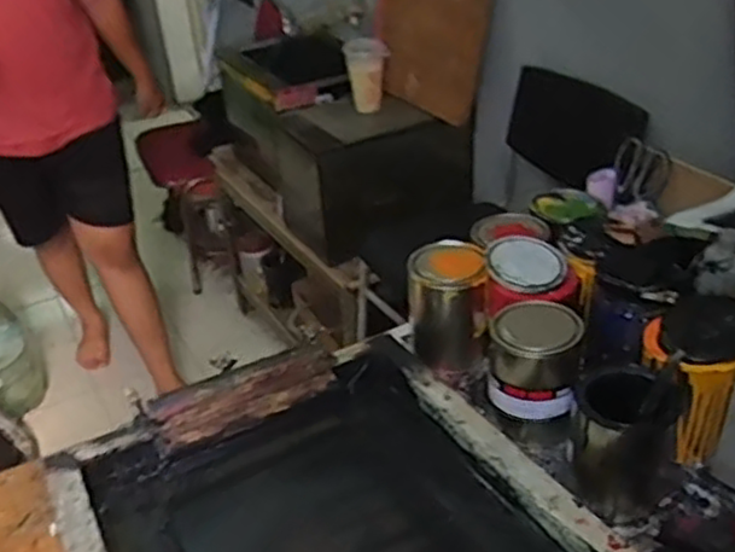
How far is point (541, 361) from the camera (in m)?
0.930
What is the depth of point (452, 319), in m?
1.060
